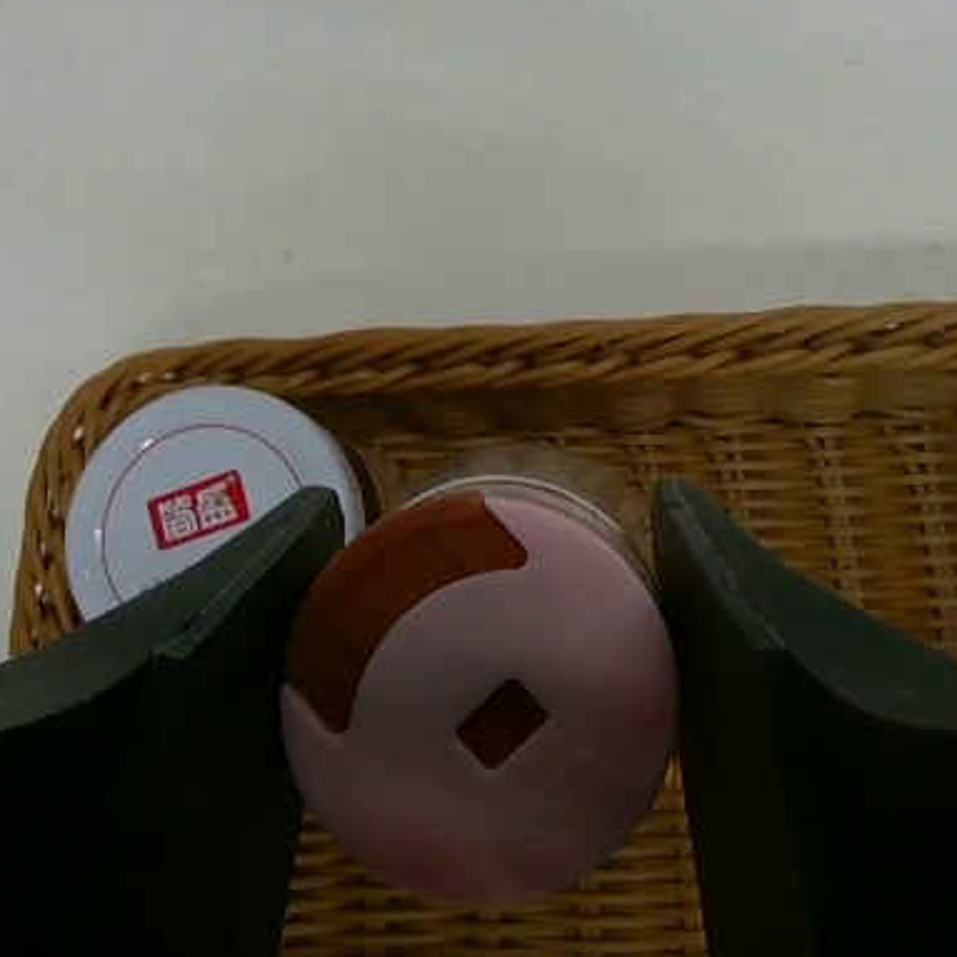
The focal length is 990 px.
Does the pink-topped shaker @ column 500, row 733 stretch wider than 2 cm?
yes
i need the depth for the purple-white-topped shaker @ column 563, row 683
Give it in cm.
9.9 cm
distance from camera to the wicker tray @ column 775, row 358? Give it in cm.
23.8 cm
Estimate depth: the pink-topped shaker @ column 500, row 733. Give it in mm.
99 mm
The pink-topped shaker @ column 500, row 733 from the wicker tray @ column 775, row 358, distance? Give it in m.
0.158 m
